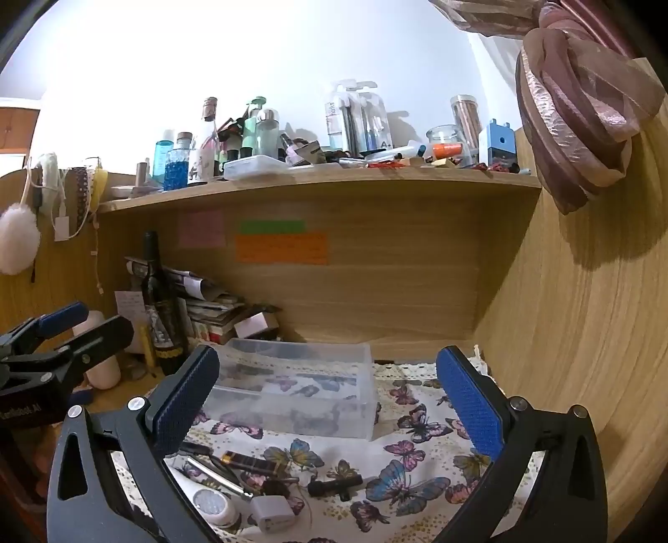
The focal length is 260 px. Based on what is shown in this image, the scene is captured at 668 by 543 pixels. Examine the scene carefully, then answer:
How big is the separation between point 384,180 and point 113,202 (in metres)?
0.48

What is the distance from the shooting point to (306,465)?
0.852ft

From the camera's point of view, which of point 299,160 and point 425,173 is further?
point 299,160

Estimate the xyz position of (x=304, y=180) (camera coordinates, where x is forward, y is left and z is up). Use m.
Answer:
(0.287, 0.027, 0.114)

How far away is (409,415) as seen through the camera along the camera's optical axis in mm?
344

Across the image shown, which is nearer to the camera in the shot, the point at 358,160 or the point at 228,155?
the point at 358,160

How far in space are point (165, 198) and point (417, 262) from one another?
467 millimetres

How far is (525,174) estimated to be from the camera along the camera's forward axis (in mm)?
234

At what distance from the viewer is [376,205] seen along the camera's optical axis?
48.3 cm

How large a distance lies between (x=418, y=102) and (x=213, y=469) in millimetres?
731

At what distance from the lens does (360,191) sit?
37.8 centimetres

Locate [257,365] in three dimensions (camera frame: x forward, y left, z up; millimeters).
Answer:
(475, 137, -172)

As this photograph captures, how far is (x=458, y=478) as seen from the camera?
8.22 inches

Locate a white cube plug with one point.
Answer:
(274, 512)

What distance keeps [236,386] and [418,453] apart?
1.062 feet

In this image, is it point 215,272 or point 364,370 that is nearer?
point 364,370

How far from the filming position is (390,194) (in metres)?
0.40

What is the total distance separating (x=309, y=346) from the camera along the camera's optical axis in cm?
44.7
